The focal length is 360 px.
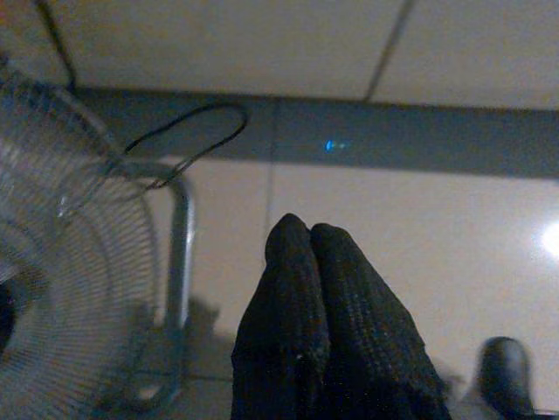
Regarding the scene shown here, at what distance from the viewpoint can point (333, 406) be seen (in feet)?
0.19

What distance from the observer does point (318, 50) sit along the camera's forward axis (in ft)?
1.48

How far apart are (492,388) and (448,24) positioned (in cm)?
52.6

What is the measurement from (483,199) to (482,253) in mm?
90

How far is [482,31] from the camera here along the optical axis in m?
0.39

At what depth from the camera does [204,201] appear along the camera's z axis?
61.9 cm

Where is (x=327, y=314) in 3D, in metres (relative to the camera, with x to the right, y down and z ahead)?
(0.008, 0.019, 0.065)

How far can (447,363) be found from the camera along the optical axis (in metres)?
0.56

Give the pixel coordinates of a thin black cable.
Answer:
[185,115]

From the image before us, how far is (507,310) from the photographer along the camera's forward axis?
1.845ft

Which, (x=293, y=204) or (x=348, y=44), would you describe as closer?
(x=348, y=44)

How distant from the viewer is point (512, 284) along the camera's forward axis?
56.9 centimetres

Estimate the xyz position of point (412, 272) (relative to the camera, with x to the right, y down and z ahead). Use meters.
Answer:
(0.214, 0.104, 0.586)

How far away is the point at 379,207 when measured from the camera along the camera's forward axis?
607 mm

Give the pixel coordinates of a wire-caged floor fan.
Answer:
(79, 289)

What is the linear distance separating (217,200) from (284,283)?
1.858ft

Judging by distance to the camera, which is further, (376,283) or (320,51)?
(320,51)

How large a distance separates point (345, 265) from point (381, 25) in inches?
15.84

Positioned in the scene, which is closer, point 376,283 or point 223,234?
point 376,283
